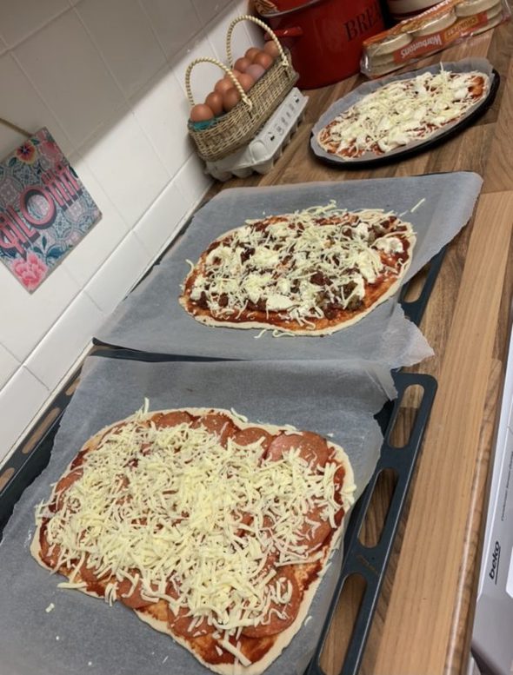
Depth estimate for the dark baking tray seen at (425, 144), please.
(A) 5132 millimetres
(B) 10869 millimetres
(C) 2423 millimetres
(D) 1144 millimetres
(D)
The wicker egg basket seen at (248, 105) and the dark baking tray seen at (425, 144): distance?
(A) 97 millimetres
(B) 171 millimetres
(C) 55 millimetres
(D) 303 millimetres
(D)
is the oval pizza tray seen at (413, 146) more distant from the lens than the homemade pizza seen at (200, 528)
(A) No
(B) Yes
(B)
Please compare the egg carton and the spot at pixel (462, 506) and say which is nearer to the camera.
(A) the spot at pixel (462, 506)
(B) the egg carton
(A)
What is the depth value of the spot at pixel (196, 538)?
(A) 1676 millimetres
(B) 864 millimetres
(B)
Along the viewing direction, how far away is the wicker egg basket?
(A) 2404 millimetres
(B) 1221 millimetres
(B)
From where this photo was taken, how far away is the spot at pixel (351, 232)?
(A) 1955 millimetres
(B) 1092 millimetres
(B)
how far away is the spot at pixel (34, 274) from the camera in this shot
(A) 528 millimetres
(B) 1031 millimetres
(B)
